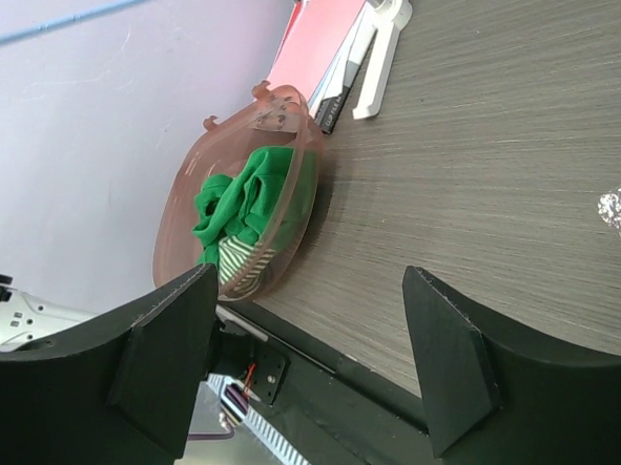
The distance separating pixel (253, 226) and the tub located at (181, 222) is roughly 33 cm.
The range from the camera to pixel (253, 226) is 57 cm.
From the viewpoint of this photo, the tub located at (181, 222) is 84 cm away.
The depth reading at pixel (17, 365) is 5 cm.
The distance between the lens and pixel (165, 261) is 79 cm.
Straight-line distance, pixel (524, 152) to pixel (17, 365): 45 cm.
